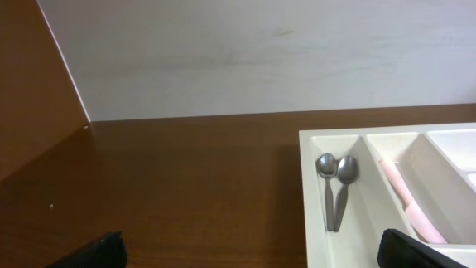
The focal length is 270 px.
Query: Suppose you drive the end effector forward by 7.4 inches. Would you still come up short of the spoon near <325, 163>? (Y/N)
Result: Y
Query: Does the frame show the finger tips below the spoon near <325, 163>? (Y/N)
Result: Y
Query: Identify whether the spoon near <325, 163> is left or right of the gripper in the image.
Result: right
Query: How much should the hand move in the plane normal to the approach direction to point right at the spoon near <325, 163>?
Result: right 4.1 inches and down 4.7 inches
